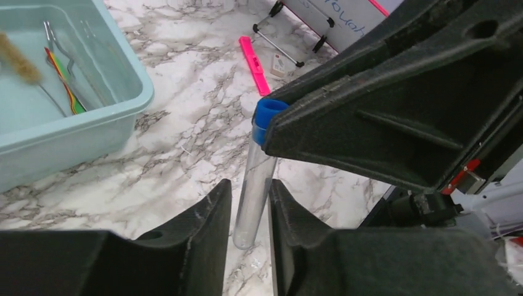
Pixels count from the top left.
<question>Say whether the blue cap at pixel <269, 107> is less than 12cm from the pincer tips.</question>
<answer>yes</answer>
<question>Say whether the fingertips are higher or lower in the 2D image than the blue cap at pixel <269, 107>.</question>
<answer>lower</answer>
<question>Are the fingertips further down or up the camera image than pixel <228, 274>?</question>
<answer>up</answer>
